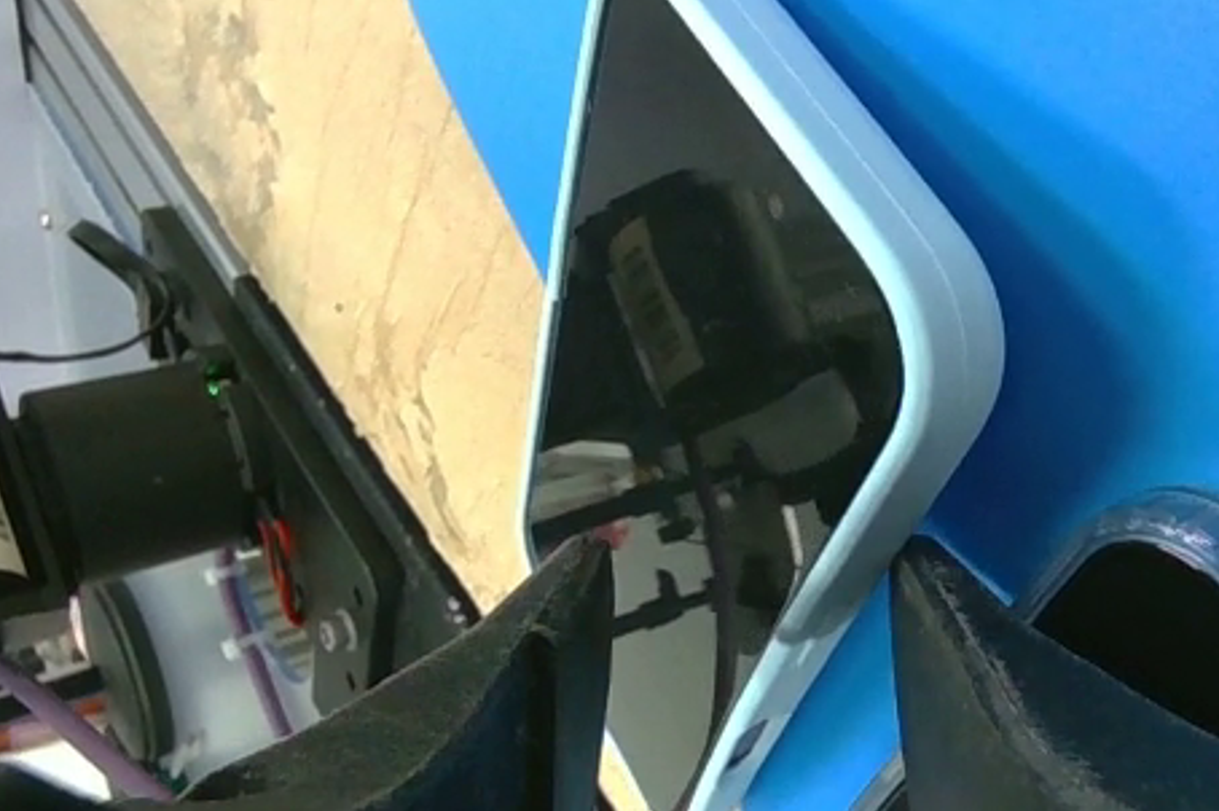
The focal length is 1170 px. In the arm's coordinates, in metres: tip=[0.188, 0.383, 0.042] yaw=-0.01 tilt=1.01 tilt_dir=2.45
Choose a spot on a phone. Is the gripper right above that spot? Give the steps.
Phone: pixel (769, 353)
Where the gripper would land: (758, 554)
Gap right in the picture ≈ 0.004 m
Gap up in the picture ≈ 0.028 m
Picture right, in the arm's axes = (cos(yaw), sin(yaw)) = (cos(-0.01), sin(-0.01)) = (1.000, -0.010)
Picture up, in the arm's axes = (-sin(yaw), cos(yaw)) = (0.010, 1.000)
Move = gap right * picture right + gap up * picture up = 0.004 * (1.000, -0.010) + 0.028 * (0.010, 1.000) = (0.004, 0.028) m
Target = tip + move = (0.188, 0.383) + (0.004, 0.028) = (0.192, 0.411) m
Distance to move = sqrt(0.004^2 + 0.028^2) = 0.028 m
Lined up (within 0.02 m)? 0.028 >= 0.02, so no
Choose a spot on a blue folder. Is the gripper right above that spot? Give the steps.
Blue folder: pixel (1180, 1)
Where the gripper would land: (758, 554)
Gap right in the picture ≈ 0.041 m
Gap up in the picture ≈ 0.066 m
Picture right, in the arm's axes = (cos(yaw), sin(yaw)) = (cos(-0.01), sin(-0.01)) = (1.000, -0.010)
Picture up, in the arm's axes = (-sin(yaw), cos(yaw)) = (0.010, 1.000)
Move = gap right * picture right + gap up * picture up = 0.041 * (1.000, -0.010) + 0.066 * (0.010, 1.000) = (0.042, 0.066) m
Target = tip + move = (0.188, 0.383) + (0.042, 0.066) = (0.230, 0.449) m
Distance to move = sqrt(0.042^2 + 0.066^2) = 0.078 m
Lined up (within 0.02 m)? 0.078 >= 0.02, so no
